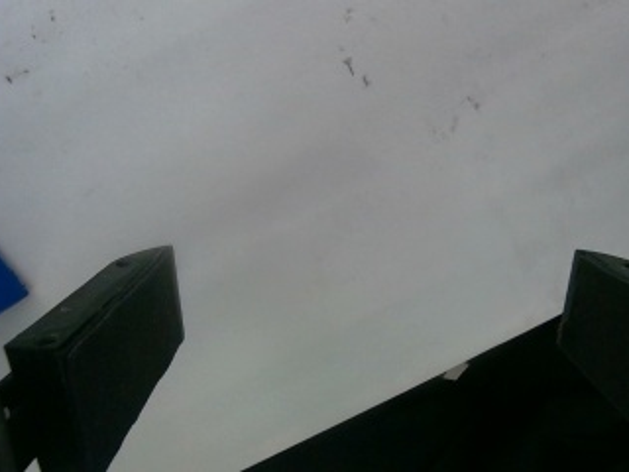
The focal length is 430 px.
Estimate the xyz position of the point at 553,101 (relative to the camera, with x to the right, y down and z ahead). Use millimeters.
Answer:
(112, -63, 196)

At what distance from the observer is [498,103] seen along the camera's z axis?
19.5cm

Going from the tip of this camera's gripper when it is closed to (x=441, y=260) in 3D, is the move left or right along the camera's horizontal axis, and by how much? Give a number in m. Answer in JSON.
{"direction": "right", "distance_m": 0.051}

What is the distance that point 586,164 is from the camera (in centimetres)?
20.4

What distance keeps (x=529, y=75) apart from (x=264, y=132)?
12.5cm

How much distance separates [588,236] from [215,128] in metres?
0.192

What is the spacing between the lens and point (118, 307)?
0.074 metres

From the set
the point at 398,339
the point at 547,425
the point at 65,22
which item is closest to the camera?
the point at 65,22

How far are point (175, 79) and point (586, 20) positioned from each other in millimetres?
185

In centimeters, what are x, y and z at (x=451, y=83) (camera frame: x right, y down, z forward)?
(6.2, -6.9, 19.2)

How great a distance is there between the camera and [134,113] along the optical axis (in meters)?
0.188

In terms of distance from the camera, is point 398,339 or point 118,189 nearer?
point 118,189

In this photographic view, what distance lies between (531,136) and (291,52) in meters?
0.119

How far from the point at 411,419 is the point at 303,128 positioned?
0.856 feet

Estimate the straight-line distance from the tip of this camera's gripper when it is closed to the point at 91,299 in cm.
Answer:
6.4

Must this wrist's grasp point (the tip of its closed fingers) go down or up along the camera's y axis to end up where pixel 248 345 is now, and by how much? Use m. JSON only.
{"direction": "down", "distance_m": 0.048}

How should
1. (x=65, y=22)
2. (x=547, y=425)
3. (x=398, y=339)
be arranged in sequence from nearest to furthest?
(x=65, y=22) → (x=398, y=339) → (x=547, y=425)

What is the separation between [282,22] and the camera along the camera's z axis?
0.597ft

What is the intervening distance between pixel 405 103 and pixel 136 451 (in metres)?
0.225

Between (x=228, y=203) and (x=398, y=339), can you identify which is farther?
(x=398, y=339)

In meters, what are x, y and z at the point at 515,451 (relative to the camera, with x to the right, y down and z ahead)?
(0.161, 0.172, 0.333)

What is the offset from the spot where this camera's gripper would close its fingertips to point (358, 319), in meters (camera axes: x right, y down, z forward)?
(0.010, 0.035, 0.104)

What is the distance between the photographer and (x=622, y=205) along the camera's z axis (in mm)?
210

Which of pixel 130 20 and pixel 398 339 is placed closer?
pixel 130 20

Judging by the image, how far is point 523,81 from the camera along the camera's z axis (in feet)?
0.634

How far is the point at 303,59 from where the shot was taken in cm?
18.6

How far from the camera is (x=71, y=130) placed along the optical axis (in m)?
0.189
